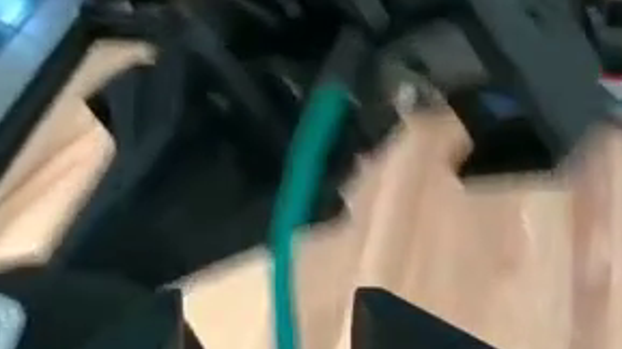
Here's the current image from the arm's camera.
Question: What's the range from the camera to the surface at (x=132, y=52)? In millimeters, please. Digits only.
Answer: 586

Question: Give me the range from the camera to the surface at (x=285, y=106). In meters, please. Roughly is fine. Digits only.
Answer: 0.17

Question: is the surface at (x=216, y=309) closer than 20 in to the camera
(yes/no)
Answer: yes

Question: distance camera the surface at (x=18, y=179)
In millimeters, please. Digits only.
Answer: 492

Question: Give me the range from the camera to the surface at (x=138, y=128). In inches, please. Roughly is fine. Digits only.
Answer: 7

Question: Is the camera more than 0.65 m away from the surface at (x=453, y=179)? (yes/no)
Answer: no

